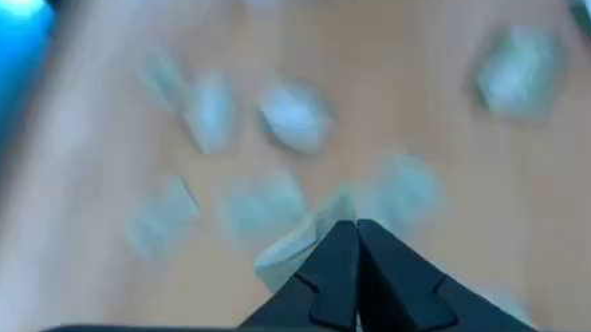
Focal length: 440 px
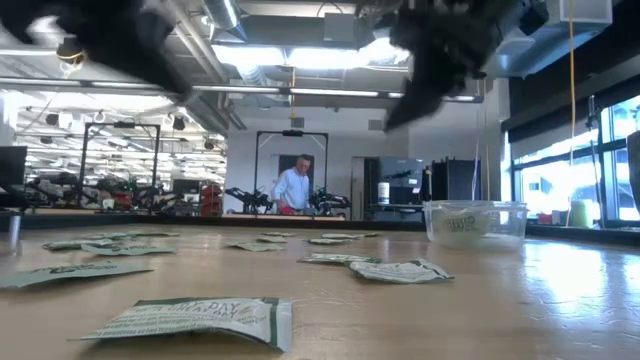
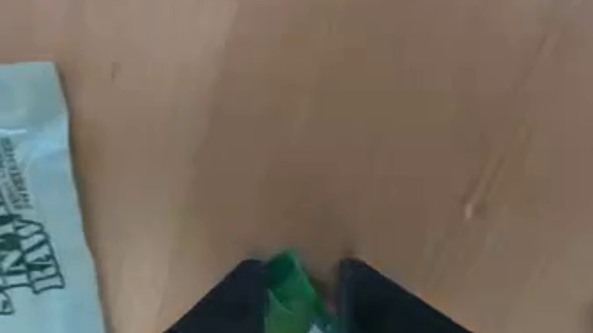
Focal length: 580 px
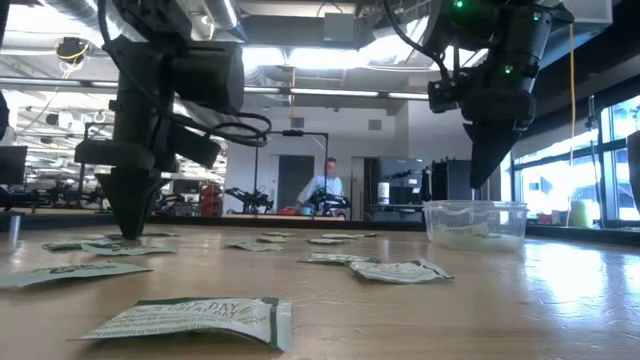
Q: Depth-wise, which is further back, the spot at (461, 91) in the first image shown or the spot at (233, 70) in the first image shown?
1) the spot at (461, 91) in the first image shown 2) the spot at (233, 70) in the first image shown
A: 2
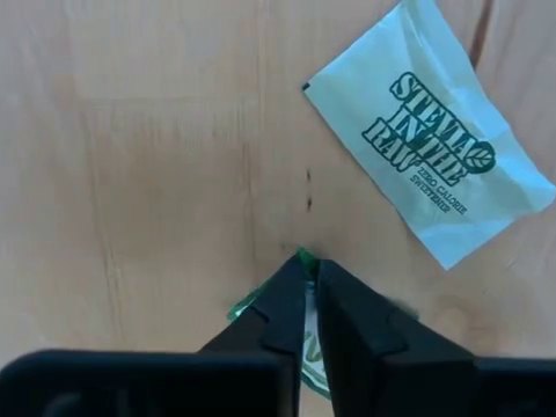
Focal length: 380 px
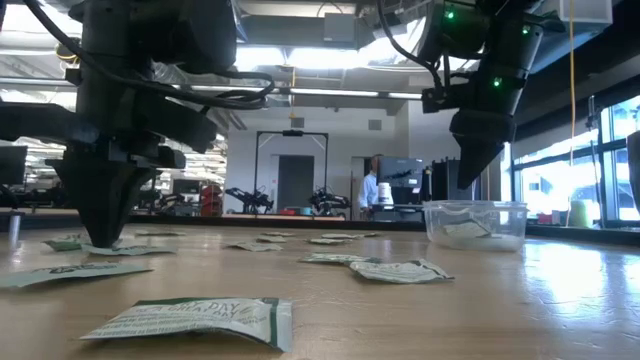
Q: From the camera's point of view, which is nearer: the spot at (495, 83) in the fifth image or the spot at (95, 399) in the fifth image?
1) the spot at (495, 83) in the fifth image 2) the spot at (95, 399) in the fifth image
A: 2
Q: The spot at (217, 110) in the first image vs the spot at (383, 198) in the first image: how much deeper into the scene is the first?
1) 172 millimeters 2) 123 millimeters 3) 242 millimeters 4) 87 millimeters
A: 4
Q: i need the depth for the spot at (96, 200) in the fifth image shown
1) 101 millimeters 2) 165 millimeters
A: 1
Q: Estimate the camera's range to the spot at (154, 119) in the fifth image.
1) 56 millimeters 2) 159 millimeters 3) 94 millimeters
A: 3
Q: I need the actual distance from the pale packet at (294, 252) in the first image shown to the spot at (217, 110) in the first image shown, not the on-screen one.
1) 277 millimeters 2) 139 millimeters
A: 2
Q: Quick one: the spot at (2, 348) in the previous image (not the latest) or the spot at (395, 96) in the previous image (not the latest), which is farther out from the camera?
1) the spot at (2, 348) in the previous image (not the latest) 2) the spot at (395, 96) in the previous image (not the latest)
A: 1
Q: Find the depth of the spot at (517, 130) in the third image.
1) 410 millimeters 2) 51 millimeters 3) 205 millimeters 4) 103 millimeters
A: 4
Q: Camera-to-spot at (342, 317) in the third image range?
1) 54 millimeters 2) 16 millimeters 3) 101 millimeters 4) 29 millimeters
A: 3
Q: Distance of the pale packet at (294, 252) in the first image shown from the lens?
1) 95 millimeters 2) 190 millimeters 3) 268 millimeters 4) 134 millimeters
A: 3
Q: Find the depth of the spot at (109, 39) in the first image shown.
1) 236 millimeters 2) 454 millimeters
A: 2
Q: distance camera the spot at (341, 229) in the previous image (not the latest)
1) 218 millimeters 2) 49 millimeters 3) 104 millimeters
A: 3
